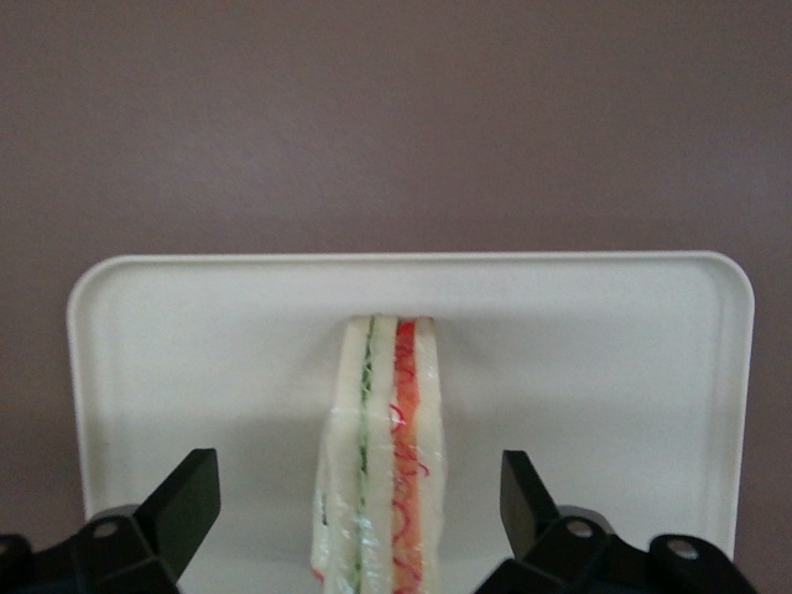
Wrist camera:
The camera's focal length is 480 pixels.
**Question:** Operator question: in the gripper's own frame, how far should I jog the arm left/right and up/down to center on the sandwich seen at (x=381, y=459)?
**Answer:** Right 0.5 cm and down 2.0 cm.

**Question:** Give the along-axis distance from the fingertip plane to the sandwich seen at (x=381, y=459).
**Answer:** 3.7 cm.

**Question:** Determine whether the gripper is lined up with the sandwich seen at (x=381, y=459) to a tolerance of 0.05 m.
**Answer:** Yes.

